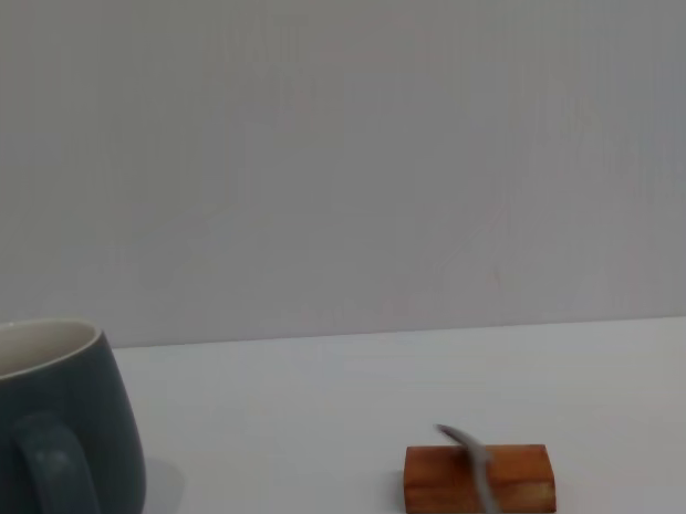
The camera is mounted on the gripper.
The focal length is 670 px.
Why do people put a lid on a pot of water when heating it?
A lid keeps heat in, so the water boils sooner.
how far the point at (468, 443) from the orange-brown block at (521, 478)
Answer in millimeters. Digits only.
32
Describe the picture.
A dark blue-grey mug and a reddish-brown block, with a thin curved grey object in front of the block, are on a white surface before a plain pale wall.
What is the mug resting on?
The mug is resting on a white surface.
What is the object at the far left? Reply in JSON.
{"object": "mug"}
